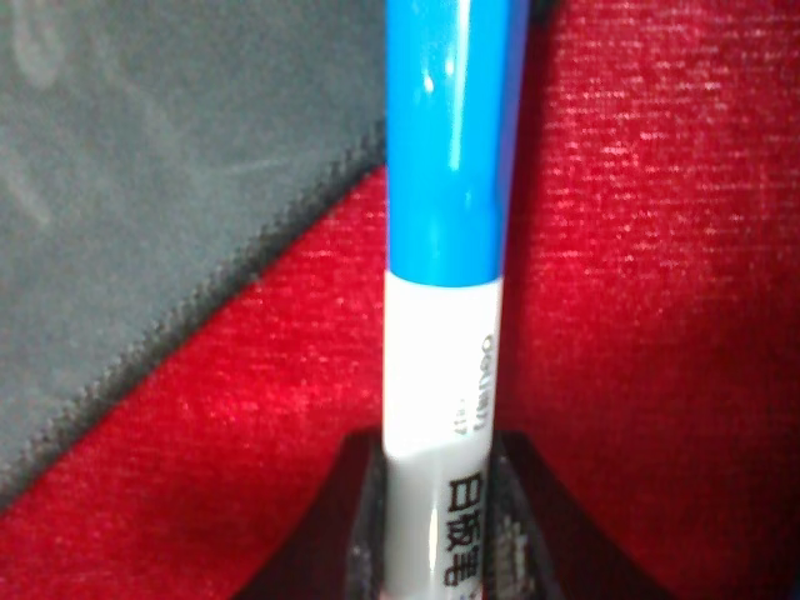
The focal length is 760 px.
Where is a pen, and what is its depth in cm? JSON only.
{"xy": [456, 50], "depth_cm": 8.2}
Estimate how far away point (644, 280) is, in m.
0.111
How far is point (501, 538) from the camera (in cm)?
8.7
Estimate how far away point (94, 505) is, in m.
0.122
